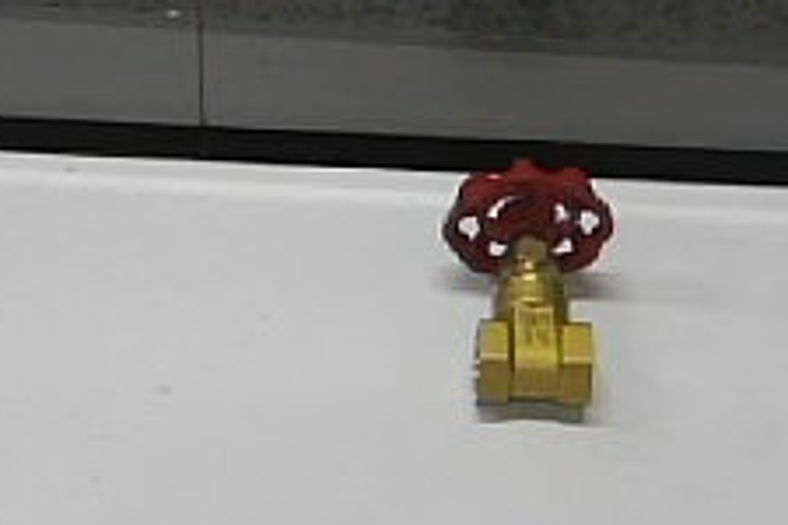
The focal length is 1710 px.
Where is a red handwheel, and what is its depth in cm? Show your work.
Location: (513, 201)
Endpoints: (450, 215), (611, 215)
Size in pixels = 611 - 450 = 161 px
Real size ≈ 5.1 cm
Depth = focal length · real size / size in pixels = 1710 · 5.1 / 161 = 54.2 cm
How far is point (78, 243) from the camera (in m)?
0.55
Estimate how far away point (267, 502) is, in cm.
46.8
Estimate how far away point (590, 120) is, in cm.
59.7
